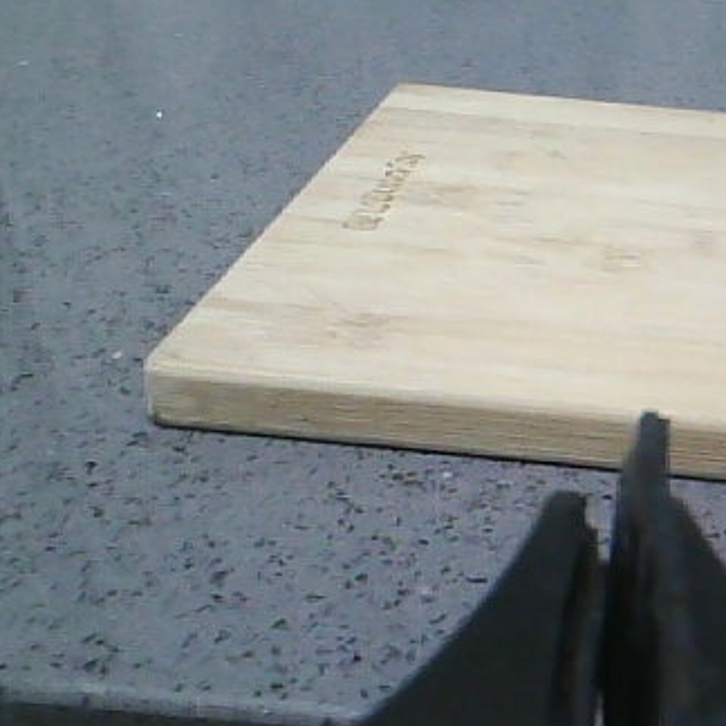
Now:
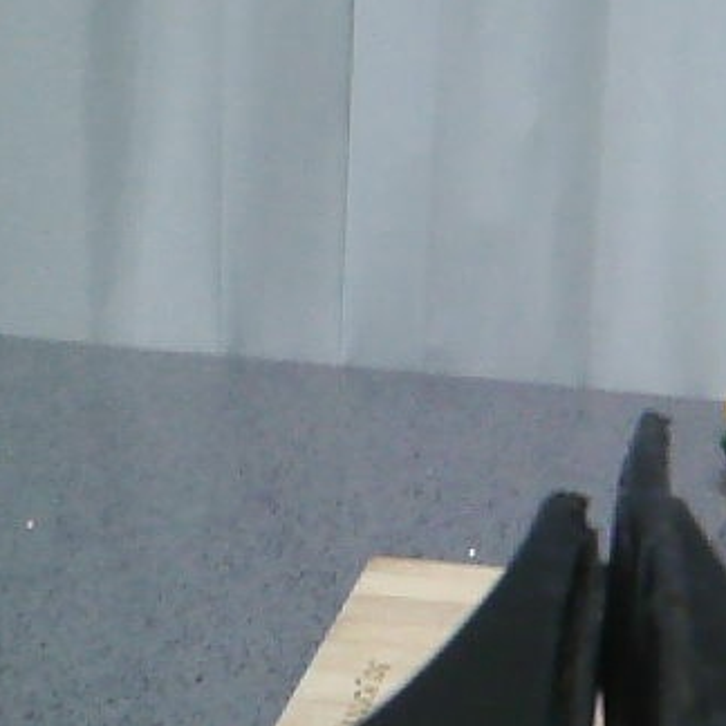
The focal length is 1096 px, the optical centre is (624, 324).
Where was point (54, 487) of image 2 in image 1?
[50, 40]
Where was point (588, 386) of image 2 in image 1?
out of view
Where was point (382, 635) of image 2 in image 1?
[414, 135]
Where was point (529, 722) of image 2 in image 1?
on the gripper
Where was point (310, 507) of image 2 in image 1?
[329, 64]
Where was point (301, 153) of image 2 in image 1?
out of view
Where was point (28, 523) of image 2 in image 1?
[22, 63]
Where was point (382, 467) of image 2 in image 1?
[406, 38]
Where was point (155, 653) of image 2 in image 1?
[167, 156]
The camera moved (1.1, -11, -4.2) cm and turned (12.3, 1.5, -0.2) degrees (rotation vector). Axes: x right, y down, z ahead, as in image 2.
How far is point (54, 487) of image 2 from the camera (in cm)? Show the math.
Same point in image 1: (50, 40)
Lens distortion: small
Corrected for the turn = (50, 40) rotated by (-12.3, -1.5, 0.2) degrees = (32, 277)
Disparity in y = 277 - 487 = -210 px
Pixels from centre = 277 - 324 = -47 px
Depth = (focal length × move down - pixels from centre × move ahead) / disparity = (1096 × (-11) - (-47) × (-4.2)) / (-210) = (-12056 - 197.4) / (-210) = -12253.4 / (-210) = 58.3 cm
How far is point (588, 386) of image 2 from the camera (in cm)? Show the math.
Same point in image 1: out of view, so can't triangulate
Depth by eye ≈ 83.1 cm
